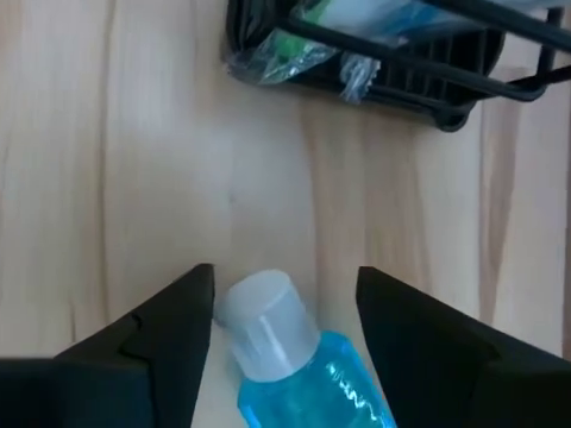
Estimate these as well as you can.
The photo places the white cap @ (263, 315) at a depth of 10 centimeters.
